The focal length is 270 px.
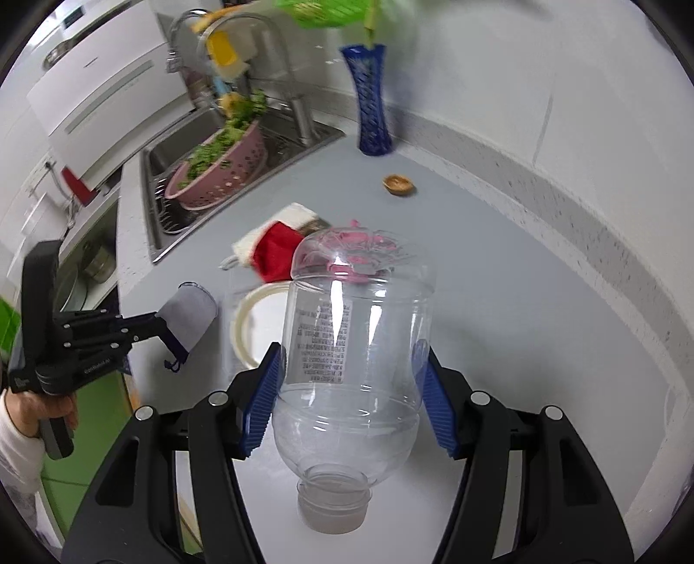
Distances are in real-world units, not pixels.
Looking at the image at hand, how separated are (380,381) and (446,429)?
0.109 feet

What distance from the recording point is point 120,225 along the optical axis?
1.445 feet

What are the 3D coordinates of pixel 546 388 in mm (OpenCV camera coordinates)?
(195, 102, 193)

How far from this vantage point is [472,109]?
265 millimetres

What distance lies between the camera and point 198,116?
2.429 feet

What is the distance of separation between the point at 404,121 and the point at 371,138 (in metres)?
0.068

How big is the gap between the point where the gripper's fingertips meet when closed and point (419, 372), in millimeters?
38

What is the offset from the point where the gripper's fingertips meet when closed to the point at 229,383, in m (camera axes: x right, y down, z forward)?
(-0.121, 0.065, 0.112)

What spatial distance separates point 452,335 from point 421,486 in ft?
0.473

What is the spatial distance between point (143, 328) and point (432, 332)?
0.281 metres

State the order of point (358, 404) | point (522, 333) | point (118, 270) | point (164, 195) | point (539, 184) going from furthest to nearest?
point (164, 195)
point (118, 270)
point (539, 184)
point (522, 333)
point (358, 404)

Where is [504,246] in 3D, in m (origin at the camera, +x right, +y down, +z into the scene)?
(0.186, -0.044, 0.277)

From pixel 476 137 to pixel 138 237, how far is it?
23.50 inches

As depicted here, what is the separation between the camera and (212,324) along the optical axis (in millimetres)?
279

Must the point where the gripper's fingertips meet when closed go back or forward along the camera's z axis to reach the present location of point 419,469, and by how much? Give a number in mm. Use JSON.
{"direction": "forward", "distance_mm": 53}

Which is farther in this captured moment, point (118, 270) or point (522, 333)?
point (118, 270)

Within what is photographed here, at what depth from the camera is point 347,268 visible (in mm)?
109

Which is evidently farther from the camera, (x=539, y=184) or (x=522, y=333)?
(x=539, y=184)

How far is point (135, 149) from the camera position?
0.689 m

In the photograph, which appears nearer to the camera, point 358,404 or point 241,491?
point 358,404

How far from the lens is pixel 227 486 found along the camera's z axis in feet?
0.145

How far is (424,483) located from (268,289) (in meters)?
0.236

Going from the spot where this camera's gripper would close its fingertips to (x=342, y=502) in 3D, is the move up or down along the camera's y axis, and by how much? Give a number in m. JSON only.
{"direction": "down", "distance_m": 0.065}

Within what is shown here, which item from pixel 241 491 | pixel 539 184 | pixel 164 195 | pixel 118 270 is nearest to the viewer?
pixel 241 491

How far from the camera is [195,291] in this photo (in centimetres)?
25.7

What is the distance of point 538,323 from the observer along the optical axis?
0.226m

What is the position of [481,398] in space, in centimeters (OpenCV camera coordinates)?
(4.6, 3.9, 7.7)
